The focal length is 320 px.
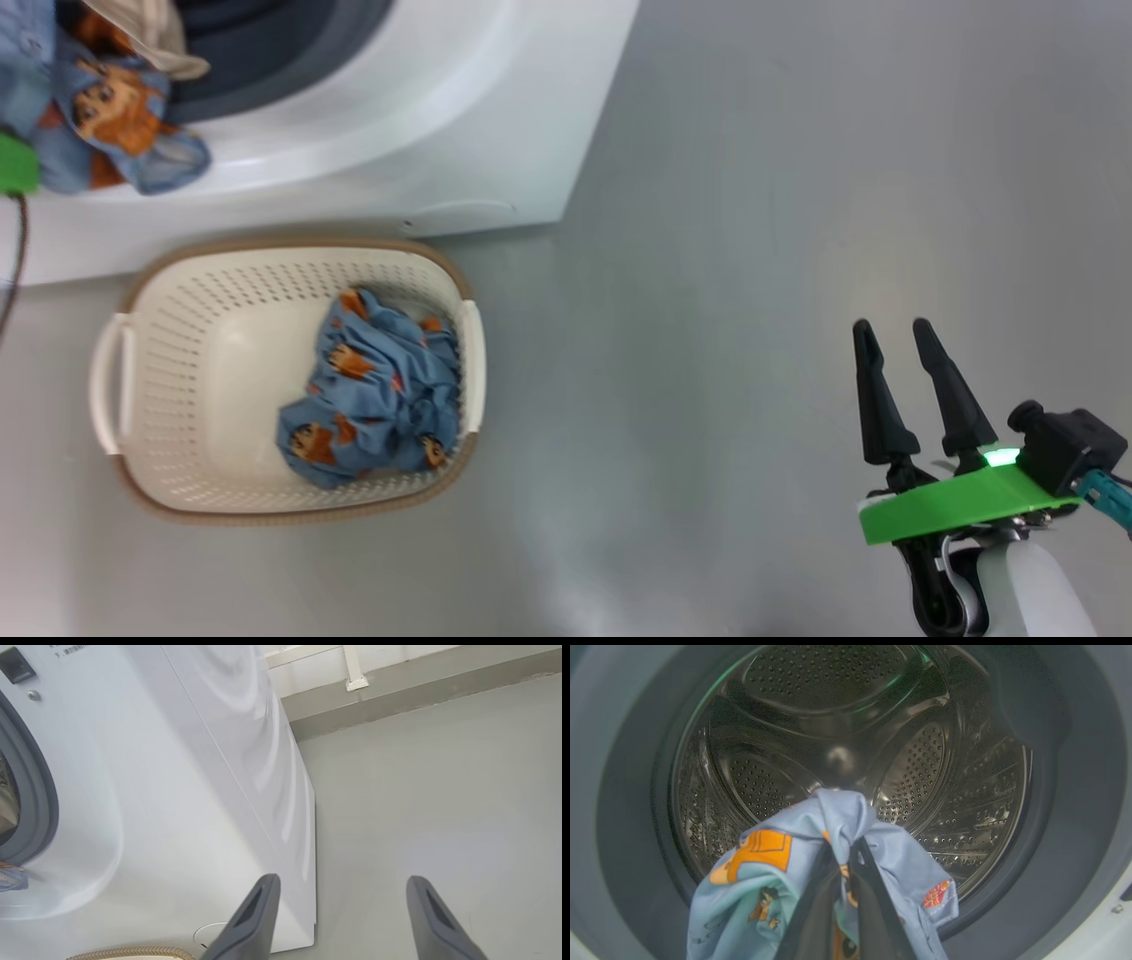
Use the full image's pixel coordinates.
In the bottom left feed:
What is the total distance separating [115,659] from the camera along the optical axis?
248 millimetres

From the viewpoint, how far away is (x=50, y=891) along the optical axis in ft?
1.438

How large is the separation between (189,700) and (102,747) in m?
0.080

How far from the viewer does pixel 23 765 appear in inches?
12.86

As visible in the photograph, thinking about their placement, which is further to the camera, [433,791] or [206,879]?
[433,791]

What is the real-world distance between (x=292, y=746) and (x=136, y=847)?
0.379m

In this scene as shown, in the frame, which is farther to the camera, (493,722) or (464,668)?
(464,668)

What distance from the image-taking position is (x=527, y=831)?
0.489 m

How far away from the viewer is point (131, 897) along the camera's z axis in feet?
1.350

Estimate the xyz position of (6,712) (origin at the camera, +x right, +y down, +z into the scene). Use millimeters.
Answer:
(-222, -73, 299)

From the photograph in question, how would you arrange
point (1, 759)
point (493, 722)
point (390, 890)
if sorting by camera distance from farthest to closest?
point (493, 722), point (390, 890), point (1, 759)

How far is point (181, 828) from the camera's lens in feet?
1.107

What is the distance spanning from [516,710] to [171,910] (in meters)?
0.900

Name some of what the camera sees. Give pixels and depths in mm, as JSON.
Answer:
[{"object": "low kerb", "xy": [503, 657], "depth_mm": 871}]

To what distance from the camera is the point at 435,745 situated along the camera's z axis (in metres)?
0.784

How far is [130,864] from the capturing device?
1.229ft

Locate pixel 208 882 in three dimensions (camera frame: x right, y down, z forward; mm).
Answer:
(-82, 93, 386)

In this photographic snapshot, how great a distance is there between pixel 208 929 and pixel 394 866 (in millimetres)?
319
